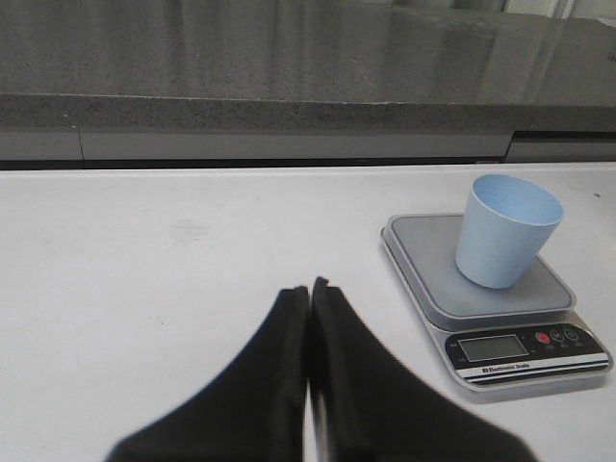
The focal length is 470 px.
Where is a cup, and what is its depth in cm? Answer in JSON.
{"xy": [504, 232], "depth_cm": 38.3}
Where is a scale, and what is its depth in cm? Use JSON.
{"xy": [492, 299], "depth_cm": 41.7}
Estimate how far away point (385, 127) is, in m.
0.624
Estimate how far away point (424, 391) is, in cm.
7.2
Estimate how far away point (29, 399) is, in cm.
33.4
